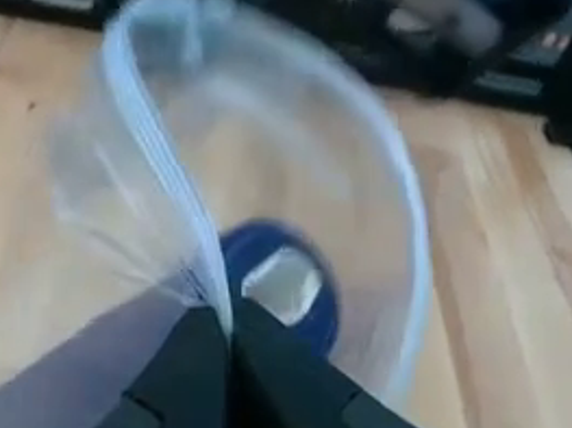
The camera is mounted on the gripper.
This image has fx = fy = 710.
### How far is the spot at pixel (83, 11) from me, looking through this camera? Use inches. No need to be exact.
21 inches.

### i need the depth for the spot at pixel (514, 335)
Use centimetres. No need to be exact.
43 centimetres.

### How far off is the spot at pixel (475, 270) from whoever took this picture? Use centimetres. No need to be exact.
47 centimetres.

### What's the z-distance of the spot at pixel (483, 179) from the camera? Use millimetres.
547 millimetres.

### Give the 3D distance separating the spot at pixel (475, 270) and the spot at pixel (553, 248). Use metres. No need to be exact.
0.07 metres.

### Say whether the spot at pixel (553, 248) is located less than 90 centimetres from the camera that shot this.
Yes.

